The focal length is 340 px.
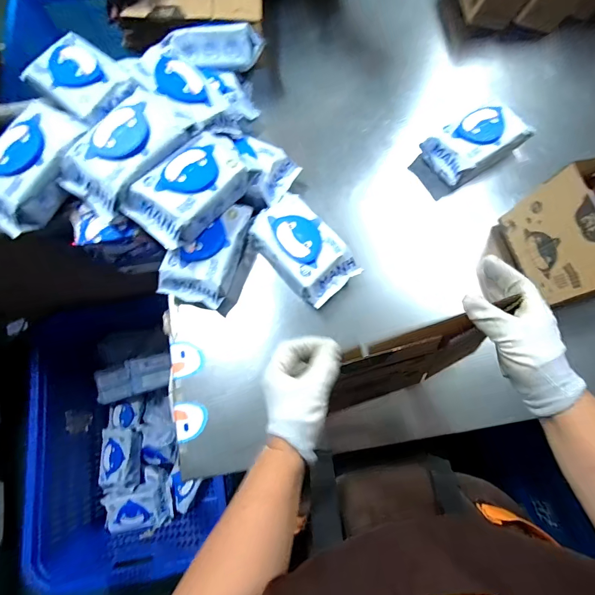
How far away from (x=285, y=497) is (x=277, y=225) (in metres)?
0.409

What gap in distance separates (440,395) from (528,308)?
37.0 cm

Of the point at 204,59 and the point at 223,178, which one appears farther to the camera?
the point at 204,59

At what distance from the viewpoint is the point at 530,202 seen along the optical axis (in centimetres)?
58.3

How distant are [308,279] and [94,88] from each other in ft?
1.509

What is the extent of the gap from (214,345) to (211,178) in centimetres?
28.5

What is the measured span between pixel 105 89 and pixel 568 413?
0.760 m

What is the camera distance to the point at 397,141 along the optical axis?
0.701m

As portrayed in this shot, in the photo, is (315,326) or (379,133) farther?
(379,133)

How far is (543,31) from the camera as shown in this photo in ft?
2.681

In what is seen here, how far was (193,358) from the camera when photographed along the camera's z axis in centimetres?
60.7

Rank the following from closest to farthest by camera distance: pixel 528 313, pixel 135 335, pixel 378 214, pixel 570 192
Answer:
pixel 528 313, pixel 570 192, pixel 378 214, pixel 135 335

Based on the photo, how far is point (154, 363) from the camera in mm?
1059

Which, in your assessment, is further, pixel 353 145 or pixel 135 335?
pixel 135 335

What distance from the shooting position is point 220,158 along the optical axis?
1.836 feet

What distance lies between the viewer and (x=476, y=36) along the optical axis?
0.821 meters

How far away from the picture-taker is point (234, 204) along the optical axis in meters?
0.610

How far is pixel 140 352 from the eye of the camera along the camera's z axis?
1.177 m

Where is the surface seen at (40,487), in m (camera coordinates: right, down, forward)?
(-0.673, 0.498, 0.891)

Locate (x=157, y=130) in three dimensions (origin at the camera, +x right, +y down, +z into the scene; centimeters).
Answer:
(-21.7, -25.7, 52.5)

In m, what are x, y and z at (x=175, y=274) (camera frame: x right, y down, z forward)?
(-0.208, -0.040, 0.582)

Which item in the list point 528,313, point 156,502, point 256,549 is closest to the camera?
point 256,549

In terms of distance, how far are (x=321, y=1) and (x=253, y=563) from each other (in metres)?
1.078
